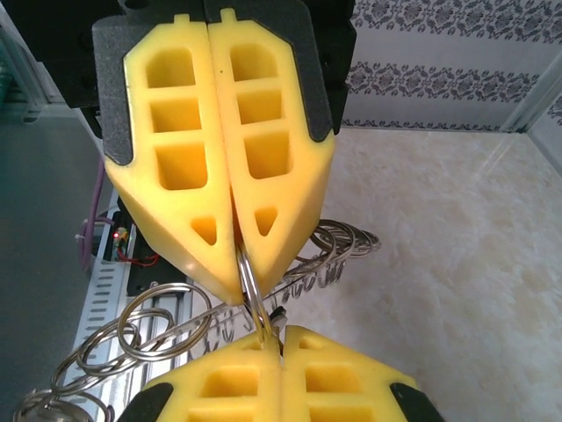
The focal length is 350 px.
- camera-to-spot at pixel (425, 366) distance: 421 mm
- larger camera distance the spot at pixel (455, 187) or the spot at pixel (262, 32): the spot at pixel (455, 187)
- farther from lens, the spot at pixel (302, 120) or the spot at pixel (555, 316): the spot at pixel (555, 316)
- the spot at pixel (346, 320) range from camera: 446 mm
- the spot at pixel (536, 289) observed depth: 509 mm
- the spot at pixel (302, 120)–the spot at pixel (455, 187) distance: 627 mm
- the spot at pixel (536, 289) → the spot at pixel (346, 320) length: 304 mm
